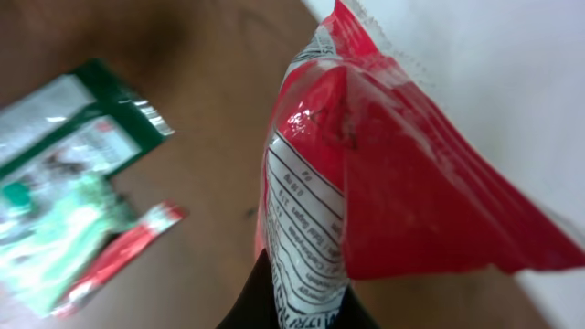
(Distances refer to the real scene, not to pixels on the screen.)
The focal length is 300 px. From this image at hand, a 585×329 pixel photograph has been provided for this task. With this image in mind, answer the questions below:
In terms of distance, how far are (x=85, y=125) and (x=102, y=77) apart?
70mm

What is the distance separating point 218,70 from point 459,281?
1.577 feet

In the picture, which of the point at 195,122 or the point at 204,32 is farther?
the point at 204,32

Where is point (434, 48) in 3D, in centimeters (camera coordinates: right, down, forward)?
(17.8, -14.0, 36.2)

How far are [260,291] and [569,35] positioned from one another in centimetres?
36.0

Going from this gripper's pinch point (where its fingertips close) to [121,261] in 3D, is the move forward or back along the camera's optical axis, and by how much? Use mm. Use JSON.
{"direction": "forward", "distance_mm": 241}

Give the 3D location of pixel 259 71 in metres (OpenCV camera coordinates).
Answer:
(-0.045, -0.135, 0.438)

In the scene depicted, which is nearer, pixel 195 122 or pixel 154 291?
pixel 154 291

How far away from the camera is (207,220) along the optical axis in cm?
37.7

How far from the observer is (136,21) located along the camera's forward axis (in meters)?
0.40

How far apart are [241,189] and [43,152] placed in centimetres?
22.9

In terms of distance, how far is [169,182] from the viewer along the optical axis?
37.5 cm

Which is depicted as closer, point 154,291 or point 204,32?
point 154,291

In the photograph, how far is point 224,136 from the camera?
0.41 meters

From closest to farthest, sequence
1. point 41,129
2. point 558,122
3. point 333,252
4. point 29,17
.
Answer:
point 333,252 → point 558,122 → point 41,129 → point 29,17

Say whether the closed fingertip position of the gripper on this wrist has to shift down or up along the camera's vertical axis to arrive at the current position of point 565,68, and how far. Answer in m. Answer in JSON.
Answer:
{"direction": "up", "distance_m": 0.124}

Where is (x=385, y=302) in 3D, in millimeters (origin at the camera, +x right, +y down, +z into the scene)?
(135, 197, 417)

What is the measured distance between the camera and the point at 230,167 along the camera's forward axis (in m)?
0.40

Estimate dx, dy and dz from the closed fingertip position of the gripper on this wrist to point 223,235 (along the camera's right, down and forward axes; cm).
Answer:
(-8.5, 5.8, 28.4)

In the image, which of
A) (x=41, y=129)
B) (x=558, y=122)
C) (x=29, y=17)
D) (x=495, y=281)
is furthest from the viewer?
(x=495, y=281)

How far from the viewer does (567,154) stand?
1.039 feet

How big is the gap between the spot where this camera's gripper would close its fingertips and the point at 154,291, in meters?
0.32

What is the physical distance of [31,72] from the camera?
1.173ft

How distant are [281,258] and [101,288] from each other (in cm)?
36.3

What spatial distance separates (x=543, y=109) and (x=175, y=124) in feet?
1.40

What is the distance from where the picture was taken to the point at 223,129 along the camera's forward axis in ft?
1.33

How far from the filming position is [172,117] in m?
0.39
